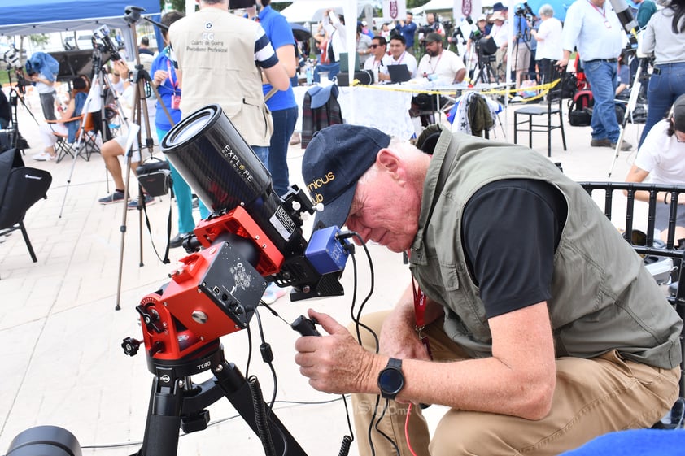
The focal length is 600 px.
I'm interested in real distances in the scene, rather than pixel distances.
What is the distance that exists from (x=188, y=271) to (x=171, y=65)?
3.73 metres

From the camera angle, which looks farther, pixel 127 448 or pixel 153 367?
pixel 127 448

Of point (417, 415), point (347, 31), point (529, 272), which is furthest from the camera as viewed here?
point (347, 31)

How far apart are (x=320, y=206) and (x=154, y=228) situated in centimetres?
419

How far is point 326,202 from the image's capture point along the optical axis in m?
1.63

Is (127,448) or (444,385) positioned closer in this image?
(444,385)

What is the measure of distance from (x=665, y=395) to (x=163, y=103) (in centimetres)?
338

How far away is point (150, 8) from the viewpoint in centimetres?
887

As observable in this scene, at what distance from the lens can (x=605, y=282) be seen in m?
1.47

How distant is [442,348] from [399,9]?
13.0 metres

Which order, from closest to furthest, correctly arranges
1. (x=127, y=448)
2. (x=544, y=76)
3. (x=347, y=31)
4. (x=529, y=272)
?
(x=529, y=272) → (x=127, y=448) → (x=347, y=31) → (x=544, y=76)

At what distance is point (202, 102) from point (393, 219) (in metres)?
2.40

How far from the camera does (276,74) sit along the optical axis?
3715 millimetres

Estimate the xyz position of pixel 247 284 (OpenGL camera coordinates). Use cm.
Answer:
(-20, -12, -130)

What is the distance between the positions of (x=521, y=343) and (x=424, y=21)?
88.5 ft

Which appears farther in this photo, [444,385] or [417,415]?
[417,415]

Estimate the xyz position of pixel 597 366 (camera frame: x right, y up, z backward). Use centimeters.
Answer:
(64, -35, -151)

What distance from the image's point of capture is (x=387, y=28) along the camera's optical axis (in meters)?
21.4

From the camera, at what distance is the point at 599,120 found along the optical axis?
735 cm

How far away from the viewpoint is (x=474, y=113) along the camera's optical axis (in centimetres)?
556

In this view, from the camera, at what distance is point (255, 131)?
146 inches

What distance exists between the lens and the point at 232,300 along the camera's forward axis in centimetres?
125

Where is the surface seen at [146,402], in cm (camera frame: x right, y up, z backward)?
(-90, -80, -276)
